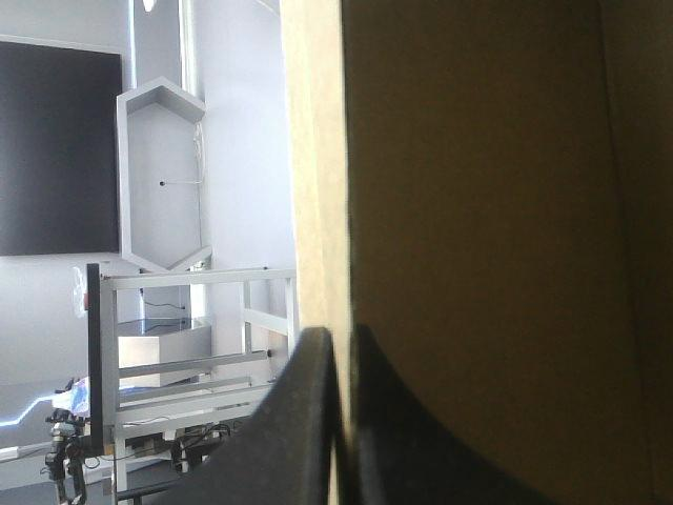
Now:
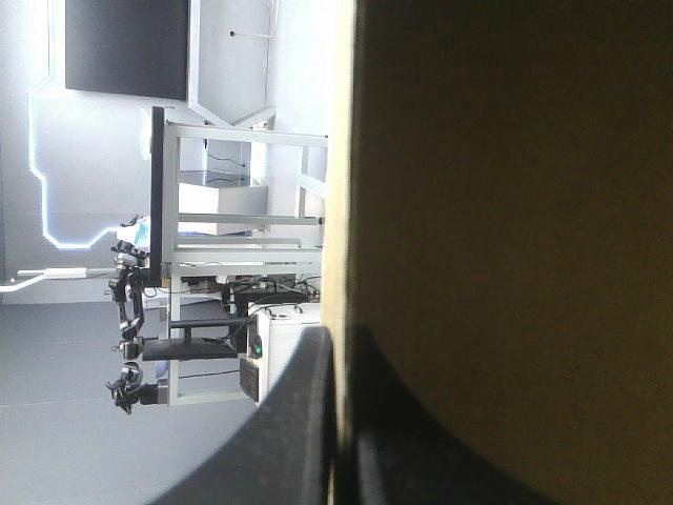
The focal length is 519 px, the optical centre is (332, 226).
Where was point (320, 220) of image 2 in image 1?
[269, 352]
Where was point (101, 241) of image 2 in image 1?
[33, 413]
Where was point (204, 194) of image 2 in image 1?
[144, 344]
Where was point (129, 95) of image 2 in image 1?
[60, 254]
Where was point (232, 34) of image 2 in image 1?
[162, 184]
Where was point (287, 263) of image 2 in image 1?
[239, 405]
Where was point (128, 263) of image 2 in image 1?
[66, 433]
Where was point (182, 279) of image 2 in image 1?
[126, 442]
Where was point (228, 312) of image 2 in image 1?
[180, 472]
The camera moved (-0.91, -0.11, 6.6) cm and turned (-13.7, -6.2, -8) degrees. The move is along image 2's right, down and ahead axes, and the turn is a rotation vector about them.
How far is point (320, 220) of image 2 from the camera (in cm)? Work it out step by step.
In image 1: (269, 352)
Lens distortion: small
Corrected for the turn = (269, 352) rotated by (13.7, 6.2, 8) degrees = (319, 220)
Disparity in x = 319 - 320 = -1 px, too small to triangulate
Depth ≈ 343.1 cm
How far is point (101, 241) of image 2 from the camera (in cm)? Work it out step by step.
In image 1: (33, 413)
Lens distortion: small
Corrected for the turn = (33, 413) rotated by (13.7, 6.2, 8) degrees = (102, 241)
Disparity in x = 102 - 101 = 1 px, too small to triangulate
Depth ≈ 498.2 cm
